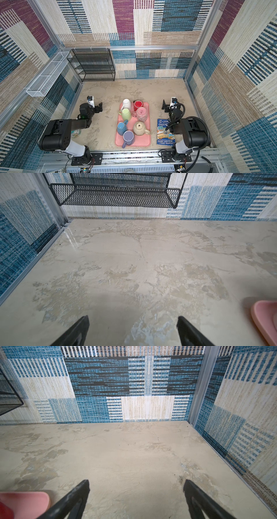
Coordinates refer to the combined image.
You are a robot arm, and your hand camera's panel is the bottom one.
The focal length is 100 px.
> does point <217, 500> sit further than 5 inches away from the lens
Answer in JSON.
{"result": true}
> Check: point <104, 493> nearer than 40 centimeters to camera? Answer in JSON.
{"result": true}
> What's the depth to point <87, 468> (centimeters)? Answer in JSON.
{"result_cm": 26.1}
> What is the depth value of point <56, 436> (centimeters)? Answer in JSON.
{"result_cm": 38.2}
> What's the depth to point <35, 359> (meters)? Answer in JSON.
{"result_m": 0.380}
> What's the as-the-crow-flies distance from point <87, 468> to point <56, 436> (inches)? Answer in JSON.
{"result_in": 9.2}
